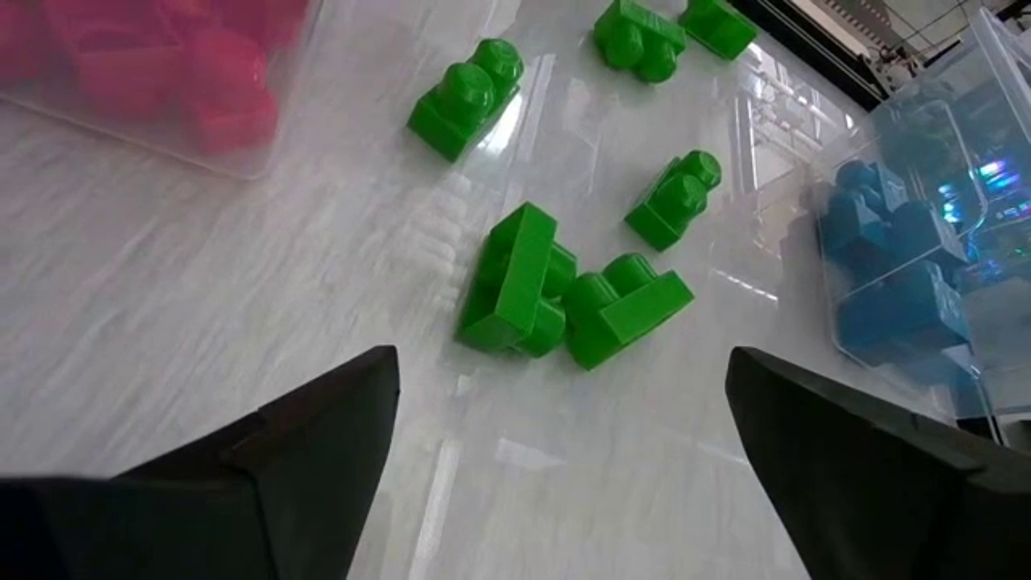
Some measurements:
The green block near column 456, row 113 stays where it is. Does the small green studded plastic brick near column 674, row 200 need to be moved left or right to reach it?
=> left
Is the small green studded plastic brick near column 674, row 200 narrow enough for the jaws at an opening of 2.3 in?
=> yes
